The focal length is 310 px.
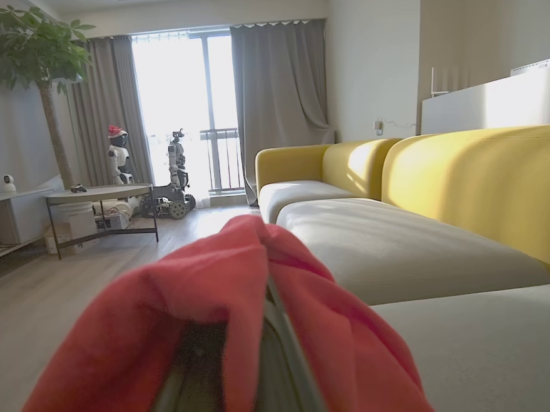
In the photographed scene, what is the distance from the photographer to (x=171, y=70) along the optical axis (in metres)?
3.776

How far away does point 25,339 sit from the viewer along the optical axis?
44.03 inches

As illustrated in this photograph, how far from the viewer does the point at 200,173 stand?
3985 mm

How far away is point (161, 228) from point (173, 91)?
190.5 cm

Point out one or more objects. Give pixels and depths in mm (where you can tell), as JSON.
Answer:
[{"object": "small table", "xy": [99, 195], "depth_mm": 2100}, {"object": "red fabric", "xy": [241, 316]}]

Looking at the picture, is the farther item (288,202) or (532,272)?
(288,202)

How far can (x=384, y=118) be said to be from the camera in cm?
246.6

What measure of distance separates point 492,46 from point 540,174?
1.341 m

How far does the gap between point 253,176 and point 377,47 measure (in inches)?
75.03

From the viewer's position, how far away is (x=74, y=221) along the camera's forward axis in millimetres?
2164

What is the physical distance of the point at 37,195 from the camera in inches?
82.15

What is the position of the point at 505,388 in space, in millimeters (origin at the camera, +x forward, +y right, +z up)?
(375, 260, -207)

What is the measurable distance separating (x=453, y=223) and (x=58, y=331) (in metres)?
1.594

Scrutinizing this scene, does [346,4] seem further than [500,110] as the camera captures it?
Yes

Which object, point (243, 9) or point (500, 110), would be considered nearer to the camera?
point (500, 110)

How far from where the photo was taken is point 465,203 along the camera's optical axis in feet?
3.725

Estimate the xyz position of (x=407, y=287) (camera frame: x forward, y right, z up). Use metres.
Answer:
(0.748, 0.297, -0.186)

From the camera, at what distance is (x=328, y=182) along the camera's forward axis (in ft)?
9.165
